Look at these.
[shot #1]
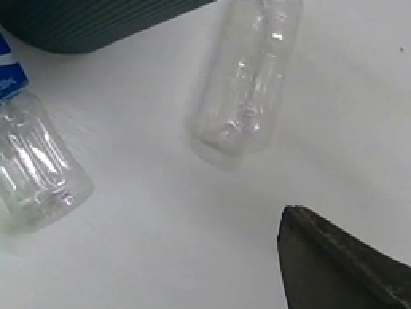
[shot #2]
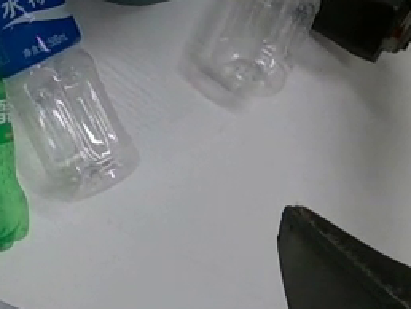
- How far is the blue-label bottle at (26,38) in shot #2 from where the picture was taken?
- It's 37.8 centimetres away.
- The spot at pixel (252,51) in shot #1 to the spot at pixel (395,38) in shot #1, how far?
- That's roughly 23.3 centimetres.
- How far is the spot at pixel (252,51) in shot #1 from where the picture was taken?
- 64.9 centimetres or so.
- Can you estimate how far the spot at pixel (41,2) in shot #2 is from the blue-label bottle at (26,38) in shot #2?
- The distance is about 2.6 centimetres.
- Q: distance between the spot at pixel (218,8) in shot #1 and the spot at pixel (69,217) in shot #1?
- Straight line: 26.5 centimetres.
